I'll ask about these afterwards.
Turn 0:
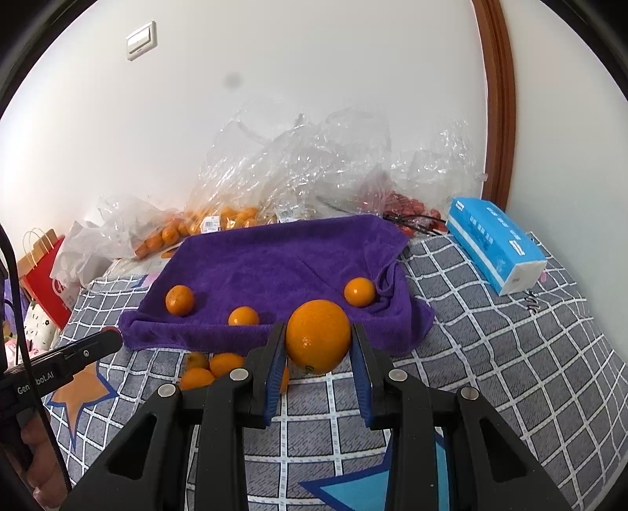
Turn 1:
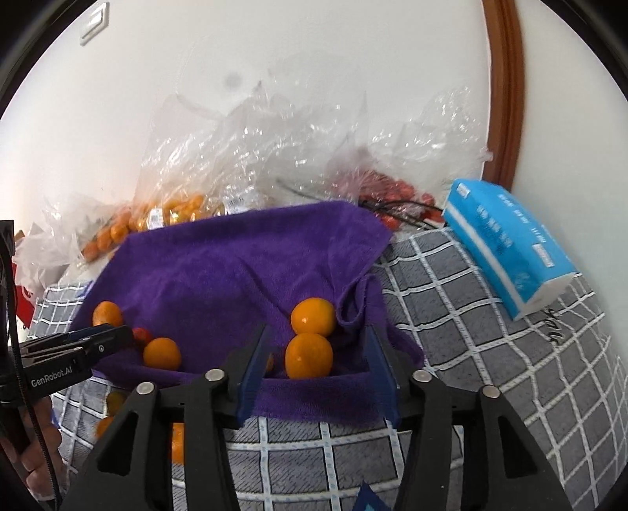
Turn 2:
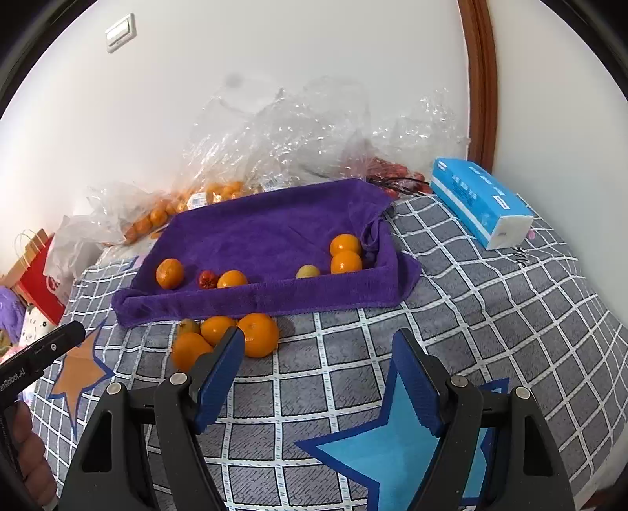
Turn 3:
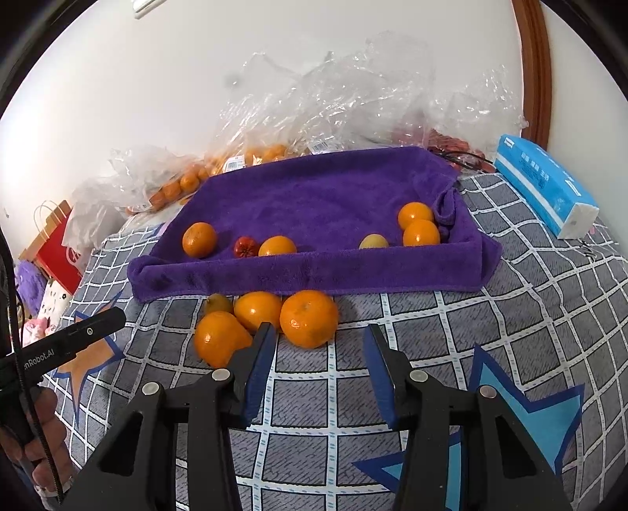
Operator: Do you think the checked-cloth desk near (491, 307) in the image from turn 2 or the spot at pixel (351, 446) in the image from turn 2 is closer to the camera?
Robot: the spot at pixel (351, 446) in the image from turn 2
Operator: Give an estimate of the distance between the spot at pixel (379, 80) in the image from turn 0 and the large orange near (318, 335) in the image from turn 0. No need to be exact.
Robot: 499 mm
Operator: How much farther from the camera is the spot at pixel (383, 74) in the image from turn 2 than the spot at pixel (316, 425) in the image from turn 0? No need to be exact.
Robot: 200 mm
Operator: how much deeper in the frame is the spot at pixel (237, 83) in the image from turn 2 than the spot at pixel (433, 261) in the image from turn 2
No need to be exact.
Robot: 106 mm
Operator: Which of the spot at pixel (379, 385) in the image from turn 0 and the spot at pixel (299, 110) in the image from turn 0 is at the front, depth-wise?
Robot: the spot at pixel (379, 385) in the image from turn 0
